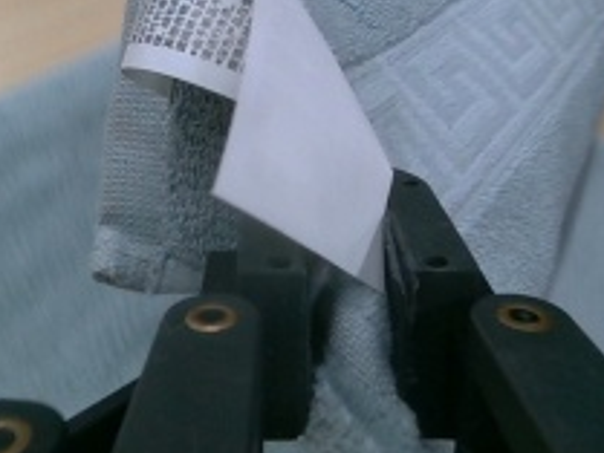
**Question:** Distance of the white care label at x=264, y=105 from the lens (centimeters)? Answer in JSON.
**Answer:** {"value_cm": 9.4}

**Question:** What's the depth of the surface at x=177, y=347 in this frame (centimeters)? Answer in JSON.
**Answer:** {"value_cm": 6.9}

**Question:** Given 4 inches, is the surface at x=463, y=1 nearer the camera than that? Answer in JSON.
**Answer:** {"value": false}

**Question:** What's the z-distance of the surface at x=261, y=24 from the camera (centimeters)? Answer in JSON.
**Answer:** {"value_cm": 10.0}

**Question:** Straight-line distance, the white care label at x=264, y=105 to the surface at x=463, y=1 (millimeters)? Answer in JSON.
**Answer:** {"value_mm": 144}

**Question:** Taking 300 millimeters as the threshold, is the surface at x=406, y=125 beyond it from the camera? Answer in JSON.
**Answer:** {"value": false}

